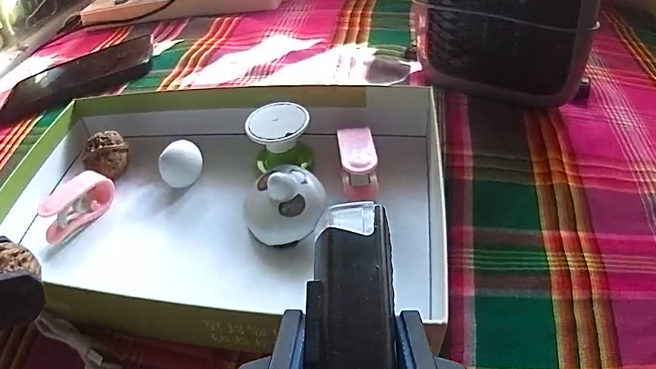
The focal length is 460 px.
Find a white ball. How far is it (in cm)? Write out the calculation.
Location: (181, 161)
Edges: (164, 147), (197, 180)
Size in pixels = sqrt((197 - 164)**2 + (180 - 147)**2) = 47 px
Real size ~ 2.6 cm
Depth = focal length * real size / size in pixels = 460 * 2.6 / 47 = 25.4 cm
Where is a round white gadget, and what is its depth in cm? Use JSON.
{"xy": [285, 206], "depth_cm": 20.9}
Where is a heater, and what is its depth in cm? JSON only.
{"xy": [509, 2], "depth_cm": 23.8}
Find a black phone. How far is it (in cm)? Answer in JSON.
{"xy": [76, 76], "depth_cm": 34.7}
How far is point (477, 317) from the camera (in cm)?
18.5
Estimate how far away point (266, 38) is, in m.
0.376
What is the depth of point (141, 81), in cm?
34.5
